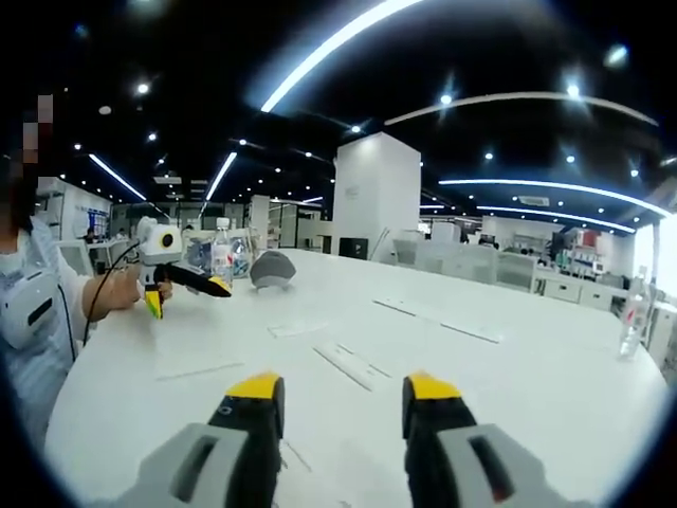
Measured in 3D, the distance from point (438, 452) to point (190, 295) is 0.524 meters.
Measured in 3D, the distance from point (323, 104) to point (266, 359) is 3.042 meters.
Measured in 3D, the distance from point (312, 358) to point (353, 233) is 2.970 meters.
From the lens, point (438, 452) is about 0.045 meters away.
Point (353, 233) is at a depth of 3.145 meters.
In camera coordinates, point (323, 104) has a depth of 2.282 meters.
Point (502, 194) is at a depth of 4.201 meters.
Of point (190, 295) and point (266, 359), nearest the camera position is point (266, 359).
